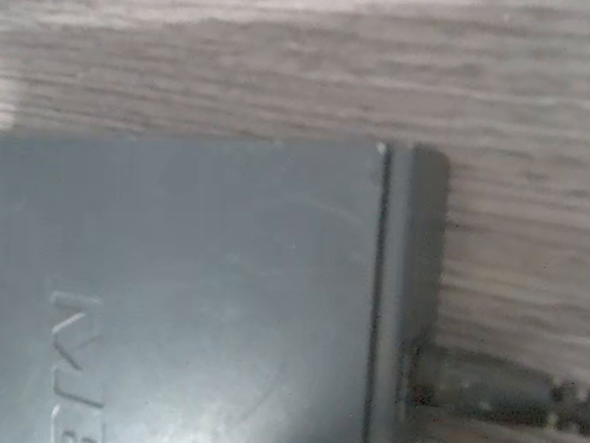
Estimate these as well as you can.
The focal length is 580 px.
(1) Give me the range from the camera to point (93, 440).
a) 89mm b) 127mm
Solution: a)
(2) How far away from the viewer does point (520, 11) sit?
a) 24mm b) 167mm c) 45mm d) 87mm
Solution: d)
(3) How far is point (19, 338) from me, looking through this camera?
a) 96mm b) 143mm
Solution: a)
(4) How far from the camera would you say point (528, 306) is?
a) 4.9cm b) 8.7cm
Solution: b)
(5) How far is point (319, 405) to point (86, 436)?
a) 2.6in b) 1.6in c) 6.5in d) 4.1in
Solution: b)
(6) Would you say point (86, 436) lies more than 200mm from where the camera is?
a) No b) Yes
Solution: a)
